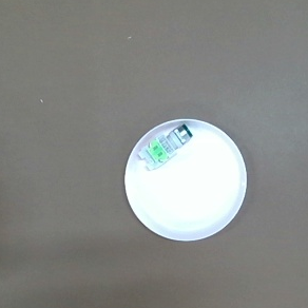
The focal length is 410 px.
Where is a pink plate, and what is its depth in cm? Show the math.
Pixel: (206, 211)
Edge pixels: (142, 137), (228, 223)
Size in pixels = sqrt((228 - 142)^2 + (223 - 137)^2) = 122 px
Physical size: about 18.3 cm
Depth = focal length * physical size / size in pixels = 410 * 18.3 / 122 = 61.5 cm
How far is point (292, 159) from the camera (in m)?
0.62
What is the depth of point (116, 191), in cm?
64.0
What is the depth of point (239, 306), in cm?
64.7
